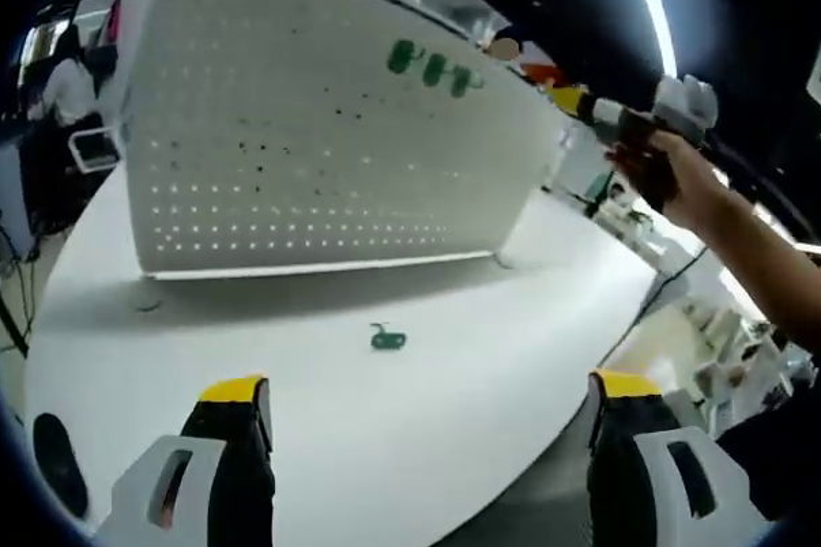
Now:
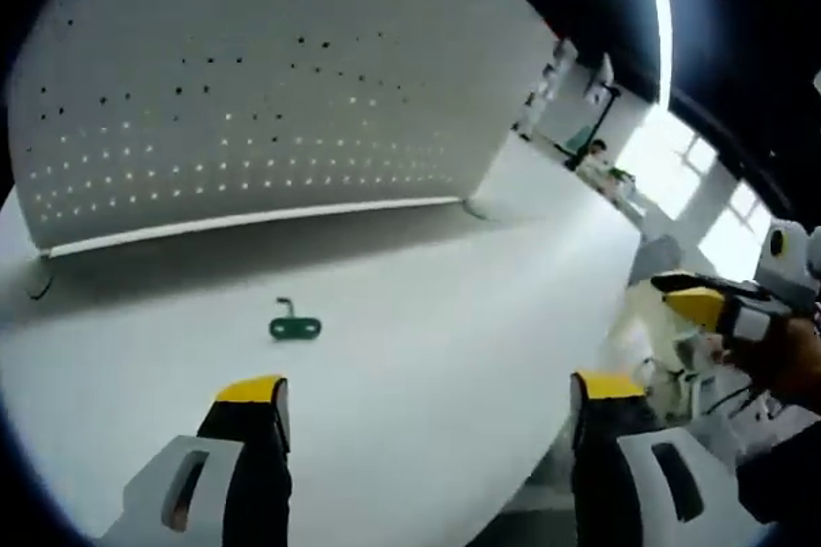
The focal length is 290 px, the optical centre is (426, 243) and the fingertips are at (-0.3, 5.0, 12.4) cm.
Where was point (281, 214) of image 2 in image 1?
[352, 264]
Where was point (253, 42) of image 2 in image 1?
[343, 136]
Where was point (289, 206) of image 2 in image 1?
[359, 258]
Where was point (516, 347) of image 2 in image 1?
[544, 362]
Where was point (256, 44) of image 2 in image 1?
[345, 137]
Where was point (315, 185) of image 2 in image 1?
[380, 244]
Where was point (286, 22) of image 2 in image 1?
[366, 123]
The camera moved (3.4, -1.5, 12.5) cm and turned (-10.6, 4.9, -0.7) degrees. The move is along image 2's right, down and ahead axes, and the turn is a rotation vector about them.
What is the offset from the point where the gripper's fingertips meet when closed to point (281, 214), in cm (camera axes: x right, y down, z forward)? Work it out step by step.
Match in image 1: (352, 264)
Lens distortion: too large to triangulate
Estimated depth: about 31.4 cm
Right of the camera: about -17.3 cm
Down from the camera: about -3.5 cm
From the fingertips = (right, down, depth) - fingertips = (-17.3, -3.5, 31.4) - (-0.3, 5.0, 12.4) = (-17.0, -8.5, 19.0) cm
If I closed now, would that point be between the fingertips? no
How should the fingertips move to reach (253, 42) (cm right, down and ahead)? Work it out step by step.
Match in image 1: (343, 136)
Lens distortion: too large to triangulate
Estimated depth: about 16.4 cm
Right of the camera: about -14.3 cm
Down from the camera: about -16.6 cm
From the fingertips = (right, down, depth) - fingertips = (-14.3, -16.6, 16.4) - (-0.3, 5.0, 12.4) = (-14.0, -21.6, 4.0) cm
If I closed now, would that point be between the fingertips? no
